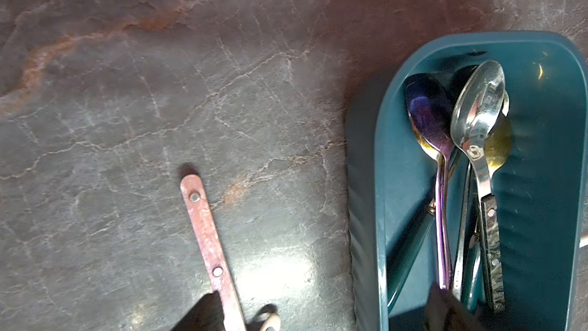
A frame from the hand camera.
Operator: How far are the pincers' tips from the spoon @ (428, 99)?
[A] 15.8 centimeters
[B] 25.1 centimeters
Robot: [A]
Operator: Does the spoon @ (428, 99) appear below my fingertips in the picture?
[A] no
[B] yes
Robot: [A]
